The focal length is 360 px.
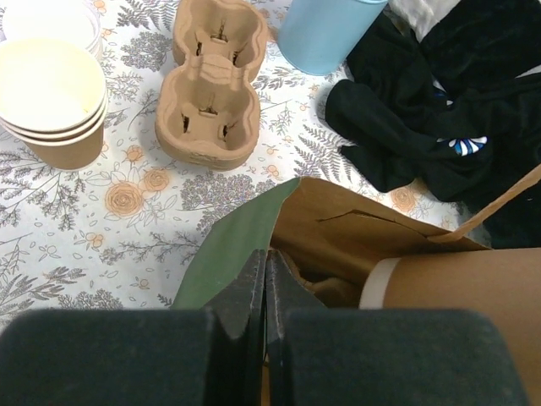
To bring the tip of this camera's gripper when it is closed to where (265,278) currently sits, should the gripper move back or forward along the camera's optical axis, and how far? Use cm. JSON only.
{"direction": "back", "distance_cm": 4.0}

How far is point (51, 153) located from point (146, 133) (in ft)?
0.400

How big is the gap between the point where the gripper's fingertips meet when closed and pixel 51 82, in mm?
257

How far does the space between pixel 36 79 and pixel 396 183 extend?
42.7 centimetres

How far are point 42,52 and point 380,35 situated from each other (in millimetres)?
435

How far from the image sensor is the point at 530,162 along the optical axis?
44.7 centimetres

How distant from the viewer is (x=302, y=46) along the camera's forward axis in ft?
1.634

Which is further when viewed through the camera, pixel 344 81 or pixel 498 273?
pixel 344 81

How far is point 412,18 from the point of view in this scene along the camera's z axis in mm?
550

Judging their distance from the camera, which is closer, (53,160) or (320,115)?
(53,160)

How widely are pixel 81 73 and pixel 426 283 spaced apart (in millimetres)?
307

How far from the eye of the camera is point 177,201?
0.413m

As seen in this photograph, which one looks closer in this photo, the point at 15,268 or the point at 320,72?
the point at 15,268

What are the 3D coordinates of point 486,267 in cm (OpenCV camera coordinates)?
(8.0, 2.4, 13.3)

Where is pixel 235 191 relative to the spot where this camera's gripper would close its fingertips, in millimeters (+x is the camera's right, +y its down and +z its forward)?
(-41, -34, 290)

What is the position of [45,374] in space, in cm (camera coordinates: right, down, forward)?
(-1.9, 1.4, 3.0)

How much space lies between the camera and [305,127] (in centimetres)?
50.1

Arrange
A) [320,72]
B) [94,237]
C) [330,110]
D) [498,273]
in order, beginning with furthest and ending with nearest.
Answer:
[320,72] > [330,110] > [94,237] > [498,273]

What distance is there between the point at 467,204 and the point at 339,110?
0.790ft

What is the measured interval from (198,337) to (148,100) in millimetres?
453

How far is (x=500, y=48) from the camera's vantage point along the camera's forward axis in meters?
0.471

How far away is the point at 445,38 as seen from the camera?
20.39 inches

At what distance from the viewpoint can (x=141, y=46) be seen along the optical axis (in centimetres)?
46.1

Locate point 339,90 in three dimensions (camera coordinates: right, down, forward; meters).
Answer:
(0.094, -0.154, 0.495)

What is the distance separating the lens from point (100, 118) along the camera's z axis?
316 millimetres

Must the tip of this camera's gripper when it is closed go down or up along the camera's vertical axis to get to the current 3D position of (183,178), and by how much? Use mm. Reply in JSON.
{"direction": "up", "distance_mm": 49}

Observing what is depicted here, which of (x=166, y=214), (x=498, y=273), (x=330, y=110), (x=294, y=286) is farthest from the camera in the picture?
(x=330, y=110)
